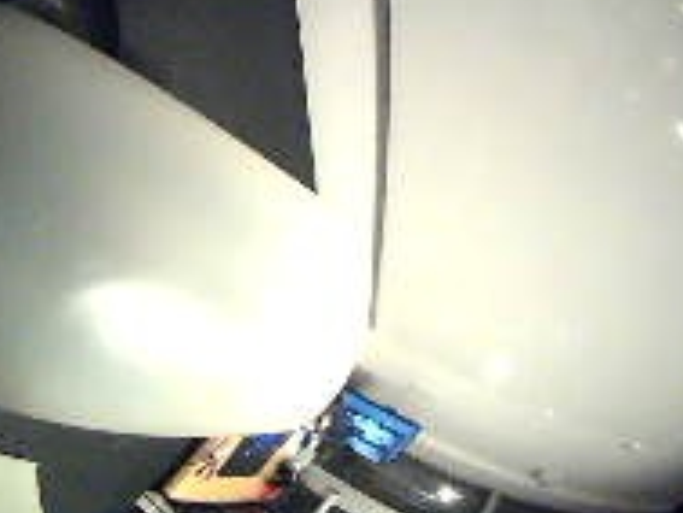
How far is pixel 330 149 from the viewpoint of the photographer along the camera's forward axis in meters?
0.532

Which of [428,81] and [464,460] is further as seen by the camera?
[464,460]

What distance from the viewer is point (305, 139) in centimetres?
51.7

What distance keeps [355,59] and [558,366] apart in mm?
742

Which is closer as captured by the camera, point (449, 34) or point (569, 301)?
point (449, 34)

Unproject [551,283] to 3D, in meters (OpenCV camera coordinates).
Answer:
(0.371, 0.050, 0.419)

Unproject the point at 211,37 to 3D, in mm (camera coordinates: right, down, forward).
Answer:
(-170, -292, 277)

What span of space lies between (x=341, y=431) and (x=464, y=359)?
2.136ft

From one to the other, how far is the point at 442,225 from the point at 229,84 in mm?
421

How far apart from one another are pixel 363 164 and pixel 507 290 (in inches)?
14.43

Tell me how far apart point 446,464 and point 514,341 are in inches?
43.25

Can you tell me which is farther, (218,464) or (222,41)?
(218,464)

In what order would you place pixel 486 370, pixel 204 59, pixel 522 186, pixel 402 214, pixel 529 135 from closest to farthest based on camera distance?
pixel 204 59
pixel 529 135
pixel 522 186
pixel 402 214
pixel 486 370

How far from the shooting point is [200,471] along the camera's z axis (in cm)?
47.4

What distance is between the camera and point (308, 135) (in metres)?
0.523

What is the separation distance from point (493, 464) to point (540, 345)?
0.842 m

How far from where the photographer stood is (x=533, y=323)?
0.482 m

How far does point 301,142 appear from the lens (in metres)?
0.512

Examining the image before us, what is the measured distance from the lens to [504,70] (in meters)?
0.293

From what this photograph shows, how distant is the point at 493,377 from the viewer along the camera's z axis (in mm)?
632

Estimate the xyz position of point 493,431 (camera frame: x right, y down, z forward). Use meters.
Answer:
(0.519, 0.591, 0.768)

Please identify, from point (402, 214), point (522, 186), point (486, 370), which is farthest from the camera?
point (486, 370)

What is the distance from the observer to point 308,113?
0.507 m
